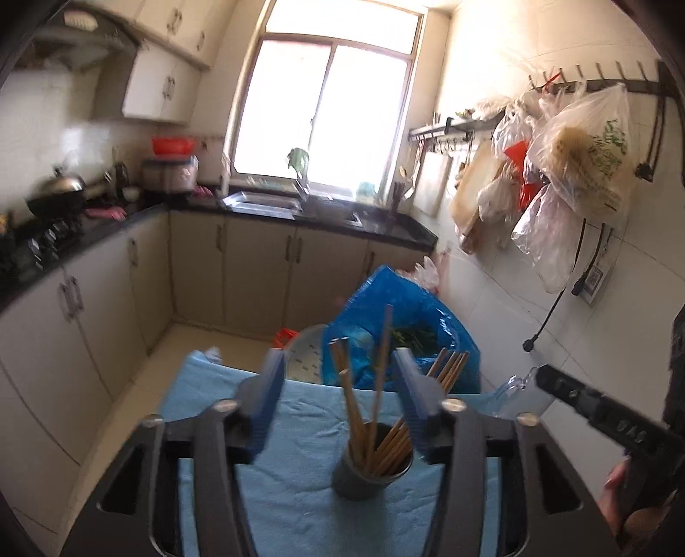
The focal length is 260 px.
**Question:** Is it the case that the spot at 431,74 lies farther from the camera than the spot at 153,376?
**Answer:** yes

**Question:** is the spot at 338,140 nearer to camera compared to the spot at 126,196
**Answer:** no

**Question:** Please tell me the depth of the spot at 248,137 as seen from the camera. Use m. Answer in a sentence.
**Answer:** In camera coordinates, the spot at 248,137 has a depth of 1.57 metres.

